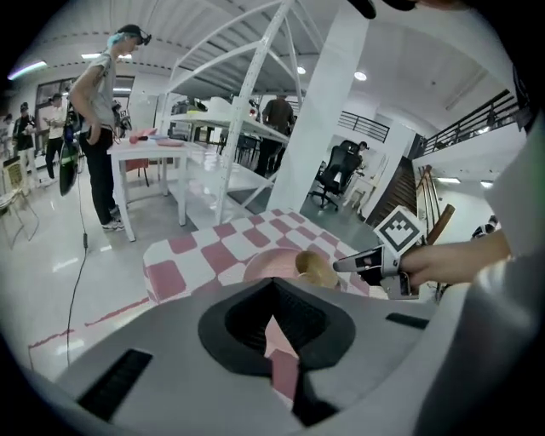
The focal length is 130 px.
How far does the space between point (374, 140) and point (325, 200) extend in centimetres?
414.1

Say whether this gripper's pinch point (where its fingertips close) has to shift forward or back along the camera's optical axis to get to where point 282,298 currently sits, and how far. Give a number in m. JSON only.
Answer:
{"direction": "back", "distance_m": 0.024}

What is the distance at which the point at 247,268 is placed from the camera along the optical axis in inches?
10.02

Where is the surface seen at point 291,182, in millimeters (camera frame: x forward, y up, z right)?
(918, 247, 154)

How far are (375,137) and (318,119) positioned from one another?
18.222 feet

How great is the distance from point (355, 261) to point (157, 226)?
60.20 inches

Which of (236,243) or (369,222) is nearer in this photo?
(236,243)

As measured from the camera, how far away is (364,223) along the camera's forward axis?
7.333 ft

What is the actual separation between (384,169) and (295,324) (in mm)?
3330

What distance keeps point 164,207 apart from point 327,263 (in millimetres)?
1730

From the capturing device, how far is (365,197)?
8.102ft

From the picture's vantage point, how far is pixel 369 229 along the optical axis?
6.786 ft

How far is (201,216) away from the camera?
3.915 ft

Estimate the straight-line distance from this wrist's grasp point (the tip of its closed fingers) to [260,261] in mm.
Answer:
195

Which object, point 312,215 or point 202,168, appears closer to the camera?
point 202,168

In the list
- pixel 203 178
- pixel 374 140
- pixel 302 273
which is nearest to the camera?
pixel 302 273

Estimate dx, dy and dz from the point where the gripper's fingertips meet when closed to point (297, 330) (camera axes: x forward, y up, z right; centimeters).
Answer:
(-4.0, -2.5, 1.1)

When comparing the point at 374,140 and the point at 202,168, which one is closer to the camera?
the point at 202,168

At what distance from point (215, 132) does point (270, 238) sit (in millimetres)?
5488

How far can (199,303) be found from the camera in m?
0.061

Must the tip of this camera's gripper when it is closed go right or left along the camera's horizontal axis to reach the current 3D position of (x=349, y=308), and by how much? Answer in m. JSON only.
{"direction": "right", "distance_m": 0.034}

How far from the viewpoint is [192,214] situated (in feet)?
3.849

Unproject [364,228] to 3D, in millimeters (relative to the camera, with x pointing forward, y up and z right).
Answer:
(2037, -226, 1717)

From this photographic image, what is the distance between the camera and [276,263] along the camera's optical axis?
32.5 centimetres

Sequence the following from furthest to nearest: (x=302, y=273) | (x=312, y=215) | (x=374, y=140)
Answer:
1. (x=374, y=140)
2. (x=312, y=215)
3. (x=302, y=273)

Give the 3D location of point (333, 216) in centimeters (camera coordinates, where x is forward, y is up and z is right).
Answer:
(203.8, -0.8, 105.5)

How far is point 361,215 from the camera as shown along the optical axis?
2.391 meters
